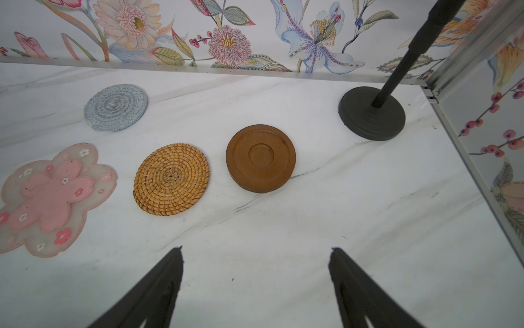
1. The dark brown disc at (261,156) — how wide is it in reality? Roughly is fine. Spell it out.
eleven centimetres
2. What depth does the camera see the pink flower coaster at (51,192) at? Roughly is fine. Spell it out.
twenty-six centimetres
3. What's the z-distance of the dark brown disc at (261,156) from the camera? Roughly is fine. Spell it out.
twenty-nine centimetres
